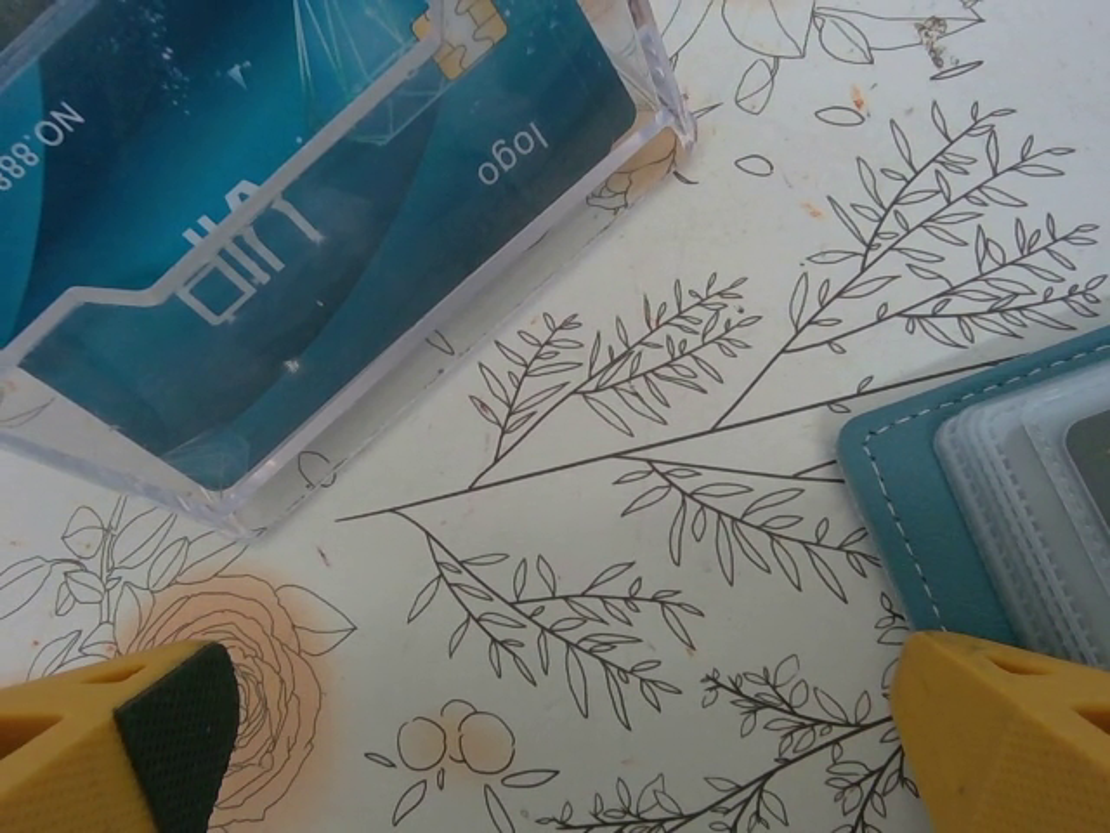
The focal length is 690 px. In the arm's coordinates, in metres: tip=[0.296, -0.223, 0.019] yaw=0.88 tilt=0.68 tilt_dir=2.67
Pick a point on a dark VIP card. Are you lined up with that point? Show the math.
Dark VIP card: at (1088, 438)
Going straight down, the gripper lands at: (575, 659)
Gap right in the picture ≈ 0.072 m
Gap up in the picture ≈ 0.030 m
Picture right, in the arm's axes = (cos(yaw), sin(yaw)) = (cos(0.88), sin(0.88)) = (0.637, 0.771)
Picture up, in the arm's axes = (-sin(yaw), cos(yaw)) = (-0.771, 0.637)
Move = gap right * picture right + gap up * picture up = 0.072 * (0.637, 0.771) + 0.030 * (-0.771, 0.637) = (0.023, 0.075) m
New position = tip + move = (0.296, -0.223) + (0.023, 0.075) = (0.319, -0.148) m
Length of the move = sqrt(0.023^2 + 0.075^2) = 0.078 m
Lined up (within 0.02 m)? 0.078 >= 0.02, so no
